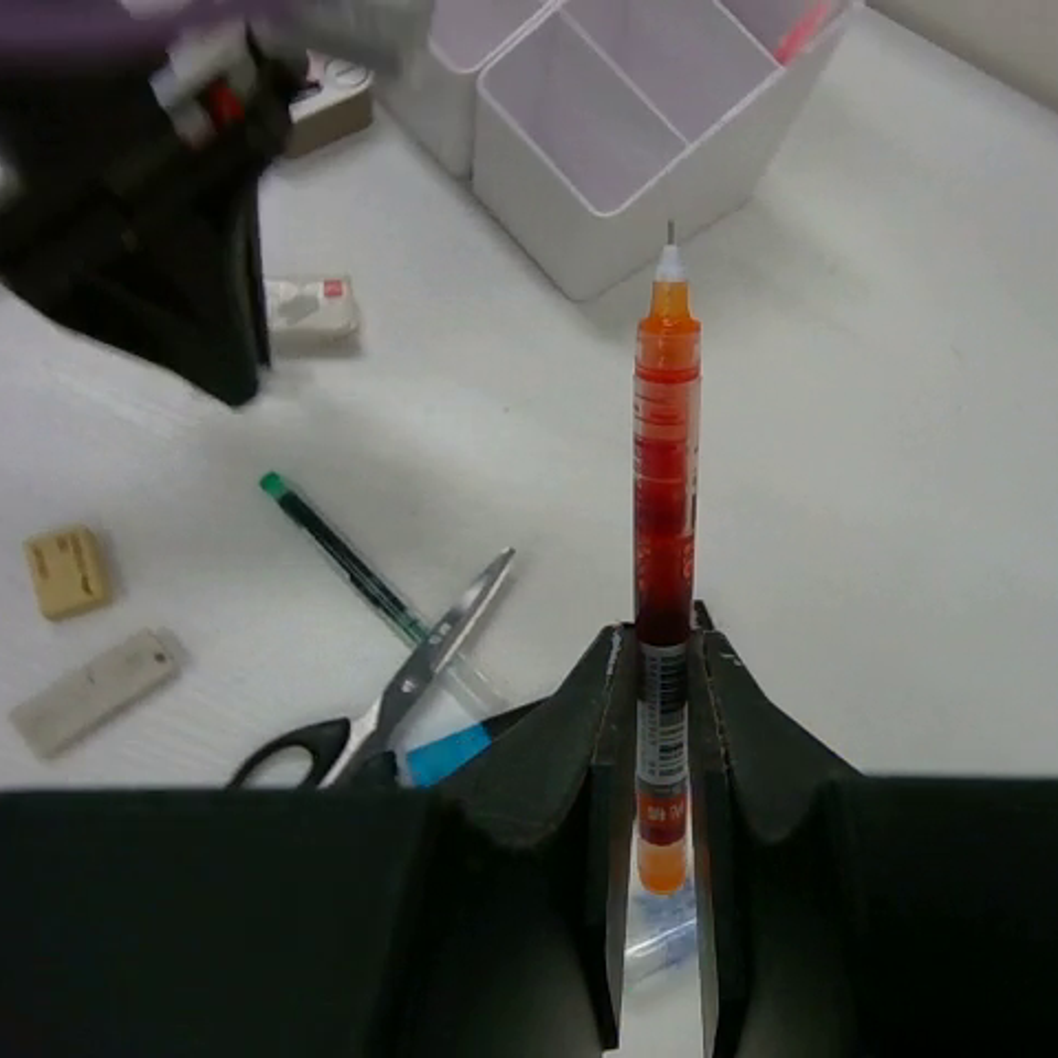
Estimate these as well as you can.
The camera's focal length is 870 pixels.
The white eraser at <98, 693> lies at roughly 31.9cm from the camera.
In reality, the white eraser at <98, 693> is 2.2cm wide.
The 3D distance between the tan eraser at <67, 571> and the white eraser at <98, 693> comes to 4.9cm.
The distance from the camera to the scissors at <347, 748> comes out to 33.7cm.
